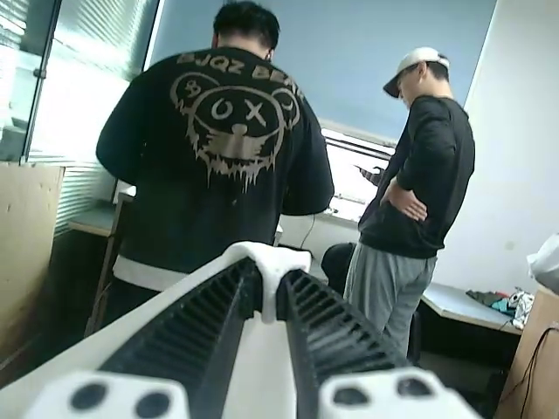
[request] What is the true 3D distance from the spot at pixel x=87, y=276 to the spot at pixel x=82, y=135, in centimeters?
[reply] ~74.8 centimeters.
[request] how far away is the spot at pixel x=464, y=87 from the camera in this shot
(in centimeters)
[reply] ~233.7 centimeters.
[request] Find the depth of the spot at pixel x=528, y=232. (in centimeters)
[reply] ~251.4 centimeters.
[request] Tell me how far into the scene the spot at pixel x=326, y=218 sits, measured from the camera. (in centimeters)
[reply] ~242.3 centimeters.
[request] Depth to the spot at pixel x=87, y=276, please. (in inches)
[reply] ~84.2 inches.
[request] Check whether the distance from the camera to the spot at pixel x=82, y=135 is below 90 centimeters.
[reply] No.
